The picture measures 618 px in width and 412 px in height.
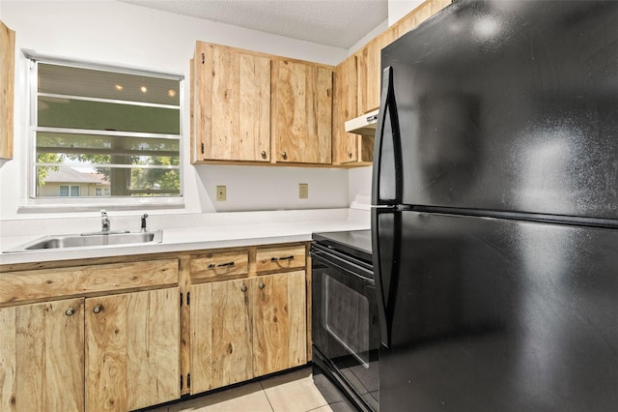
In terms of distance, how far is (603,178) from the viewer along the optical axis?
0.53 meters

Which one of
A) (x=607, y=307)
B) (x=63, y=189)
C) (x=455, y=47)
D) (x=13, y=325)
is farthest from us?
(x=63, y=189)

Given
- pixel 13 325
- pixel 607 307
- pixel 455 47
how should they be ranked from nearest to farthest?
pixel 607 307
pixel 455 47
pixel 13 325

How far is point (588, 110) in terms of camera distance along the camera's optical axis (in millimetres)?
547

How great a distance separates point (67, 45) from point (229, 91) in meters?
1.09

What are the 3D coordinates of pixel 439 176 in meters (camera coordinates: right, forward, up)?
(0.35, 0.84, 0.08)

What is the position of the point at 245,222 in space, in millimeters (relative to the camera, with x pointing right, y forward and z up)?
(-504, 2529, -135)

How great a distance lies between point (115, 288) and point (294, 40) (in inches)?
93.1

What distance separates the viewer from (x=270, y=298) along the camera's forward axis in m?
1.94

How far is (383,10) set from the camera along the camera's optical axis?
7.79ft

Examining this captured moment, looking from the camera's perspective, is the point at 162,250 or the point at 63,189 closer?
the point at 162,250

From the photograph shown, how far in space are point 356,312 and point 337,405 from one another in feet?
1.91

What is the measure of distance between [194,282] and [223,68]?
141cm

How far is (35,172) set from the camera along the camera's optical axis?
2080mm

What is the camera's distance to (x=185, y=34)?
2.39m

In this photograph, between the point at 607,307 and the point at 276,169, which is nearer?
the point at 607,307

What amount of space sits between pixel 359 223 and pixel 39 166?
2321mm

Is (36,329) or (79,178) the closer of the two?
(36,329)

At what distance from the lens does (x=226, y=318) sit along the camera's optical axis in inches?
72.1

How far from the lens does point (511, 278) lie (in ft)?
2.23

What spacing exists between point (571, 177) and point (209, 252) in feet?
5.37

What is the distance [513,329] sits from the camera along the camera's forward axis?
2.21 ft

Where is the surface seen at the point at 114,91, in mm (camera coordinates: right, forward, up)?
(-1404, 2289, 826)
